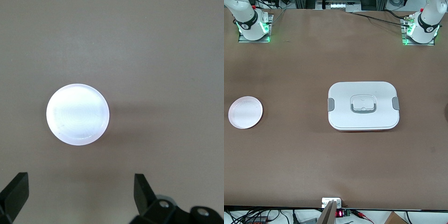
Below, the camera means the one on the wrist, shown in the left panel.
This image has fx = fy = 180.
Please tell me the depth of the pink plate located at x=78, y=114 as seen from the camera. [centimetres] 54.5 centimetres
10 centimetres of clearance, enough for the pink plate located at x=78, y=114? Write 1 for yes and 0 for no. 0
